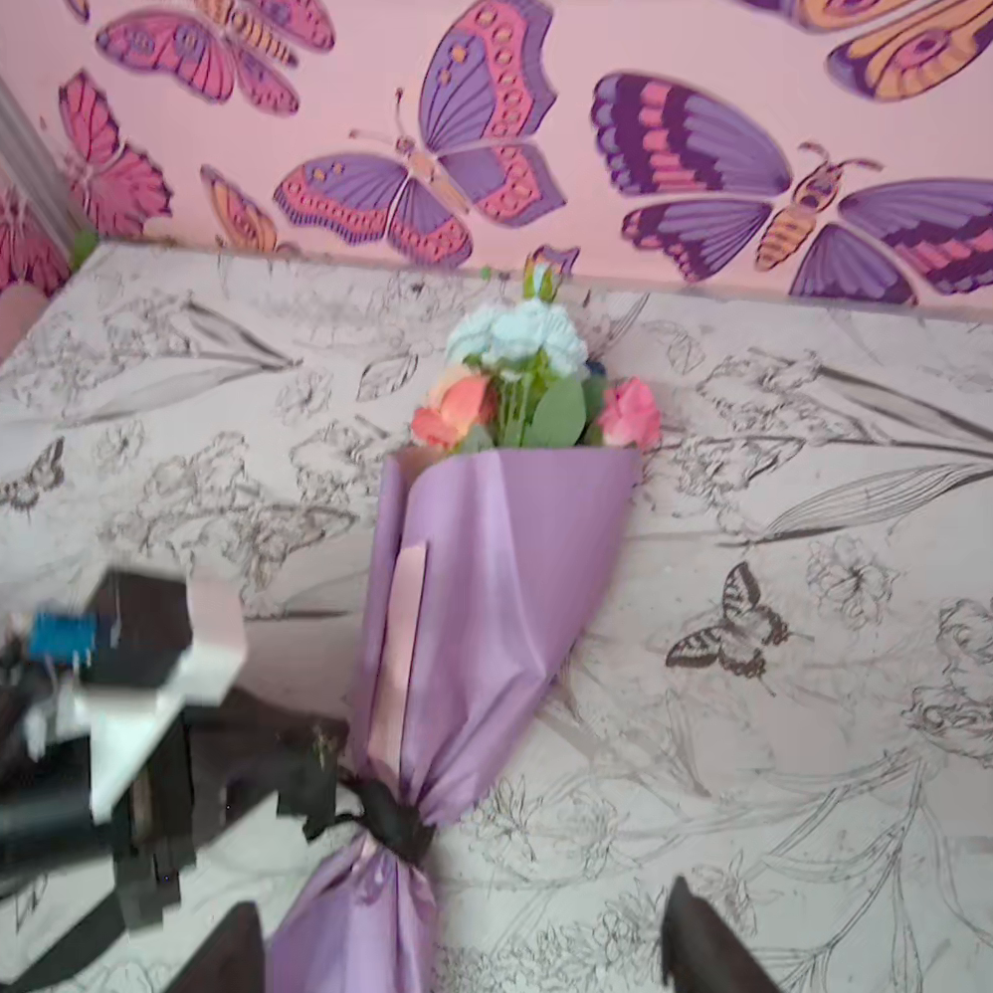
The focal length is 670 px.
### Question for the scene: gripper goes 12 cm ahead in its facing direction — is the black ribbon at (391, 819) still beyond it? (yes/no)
Yes.

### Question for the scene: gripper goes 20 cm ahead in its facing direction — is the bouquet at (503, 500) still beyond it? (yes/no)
Yes.

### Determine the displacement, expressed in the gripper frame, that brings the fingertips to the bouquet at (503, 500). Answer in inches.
1.1 right, 2.6 down, 12.3 forward

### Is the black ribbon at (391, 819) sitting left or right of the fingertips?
left

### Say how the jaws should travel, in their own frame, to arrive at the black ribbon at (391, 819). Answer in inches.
1.4 left, 7.6 down, 8.0 forward

